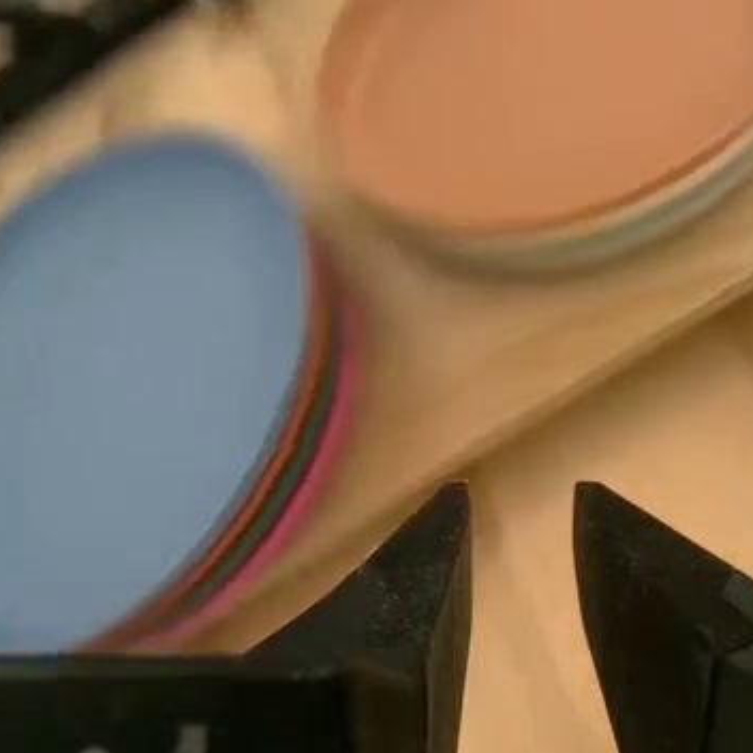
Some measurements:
the round matte light blue plate seen at 90,383 horizontal offset from tool tip: left 148 millimeters
jaw tips to the round matte light blue plate seen at 90,383 forward along the approach axis: 142 millimeters
